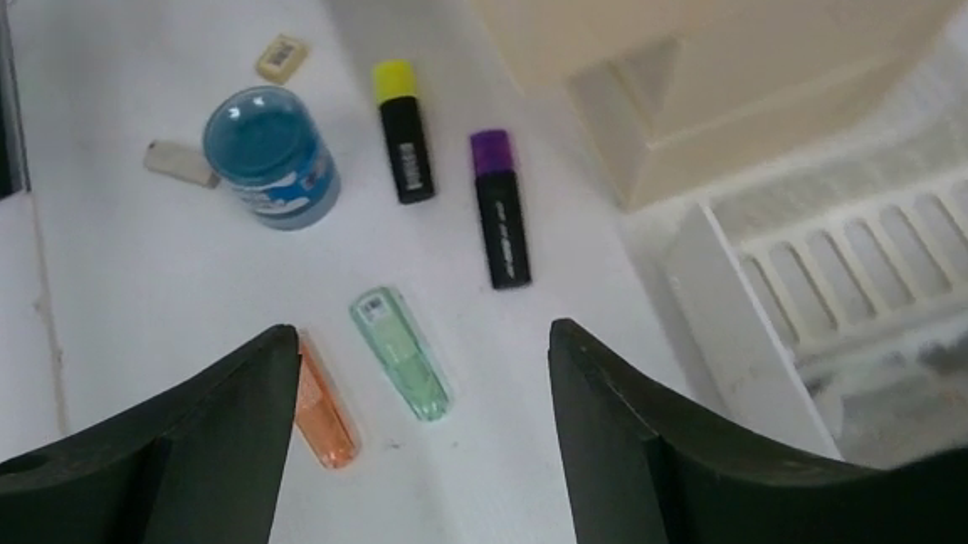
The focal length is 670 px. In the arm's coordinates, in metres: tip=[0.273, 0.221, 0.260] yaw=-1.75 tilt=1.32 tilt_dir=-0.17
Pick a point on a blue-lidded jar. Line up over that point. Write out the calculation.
Blue-lidded jar: pixel (266, 150)
Going straight down, the gripper lands at: (471, 473)
Gap right in the picture ≈ -0.108 m
Gap up in the picture ≈ 0.168 m
Picture right, in the arm's axes = (cos(yaw), sin(yaw)) = (cos(-1.75), sin(-1.75)) = (-0.178, -0.984)
Picture up, in the arm's axes = (-sin(yaw), cos(yaw)) = (0.984, -0.178)
Move = gap right × picture right + gap up × picture up = -0.108 × (-0.178, -0.984) + 0.168 × (0.984, -0.178) = (0.185, 0.076) m
New position = tip + move = (0.273, 0.221) + (0.185, 0.076) = (0.458, 0.297) m
Distance to move = √(0.185² + 0.076²) = 0.200 m
Already lined up (within 0.02 m)? 0.200 ≥ 0.02, so no
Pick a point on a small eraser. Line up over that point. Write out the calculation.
Small eraser: pixel (288, 52)
Going straight down, the gripper lands at: (471, 473)
Gap right in the picture ≈ -0.122 m
Gap up in the picture ≈ 0.286 m
Picture right, in the arm's axes = (cos(yaw), sin(yaw)) = (cos(-1.75), sin(-1.75)) = (-0.178, -0.984)
Picture up, in the arm's axes = (-sin(yaw), cos(yaw)) = (0.984, -0.178)
Move = gap right × picture right + gap up × picture up = -0.122 × (-0.178, -0.984) + 0.286 × (0.984, -0.178) = (0.303, 0.069) m
New position = tip + move = (0.273, 0.221) + (0.303, 0.069) = (0.576, 0.290) m
Distance to move = √(0.303² + 0.069²) = 0.311 m
Already lined up (within 0.02 m)? 0.311 ≥ 0.02, so no
